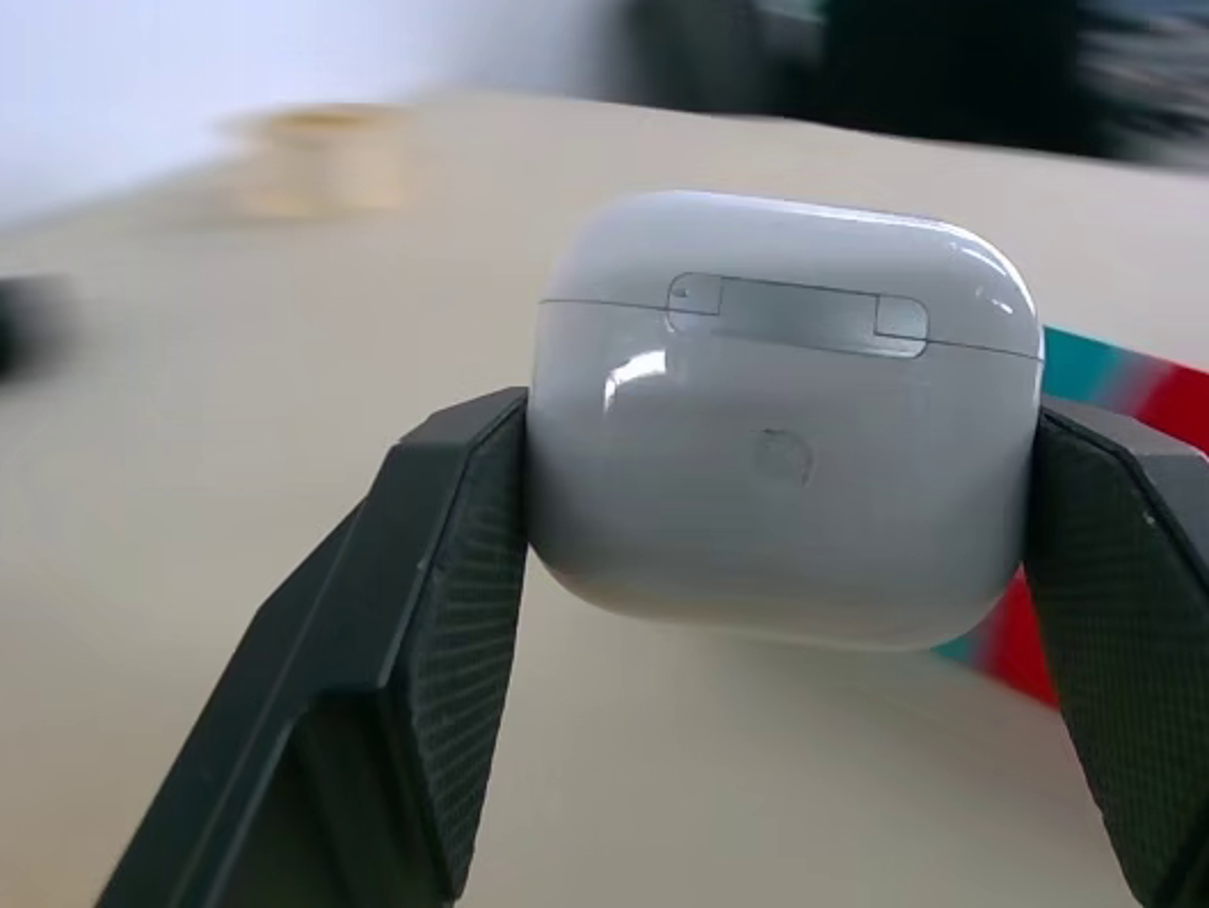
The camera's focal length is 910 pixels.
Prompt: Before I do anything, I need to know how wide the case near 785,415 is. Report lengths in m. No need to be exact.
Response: 0.05

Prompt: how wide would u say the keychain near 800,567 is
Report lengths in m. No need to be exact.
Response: Not in this picture

